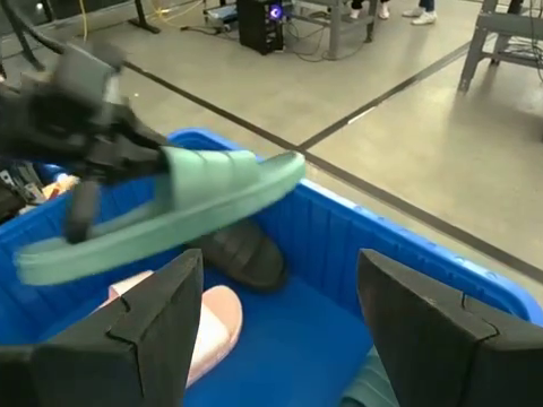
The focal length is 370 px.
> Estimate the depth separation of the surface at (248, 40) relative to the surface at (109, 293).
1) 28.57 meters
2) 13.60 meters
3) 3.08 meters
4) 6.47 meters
3
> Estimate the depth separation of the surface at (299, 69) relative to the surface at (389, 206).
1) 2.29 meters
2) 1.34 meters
2
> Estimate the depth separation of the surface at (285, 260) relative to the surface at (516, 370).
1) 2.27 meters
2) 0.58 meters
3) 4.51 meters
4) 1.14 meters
2
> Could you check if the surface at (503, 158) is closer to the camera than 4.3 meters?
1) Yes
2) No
1
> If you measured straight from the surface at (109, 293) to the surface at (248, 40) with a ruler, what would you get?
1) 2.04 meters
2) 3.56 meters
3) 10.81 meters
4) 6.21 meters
2
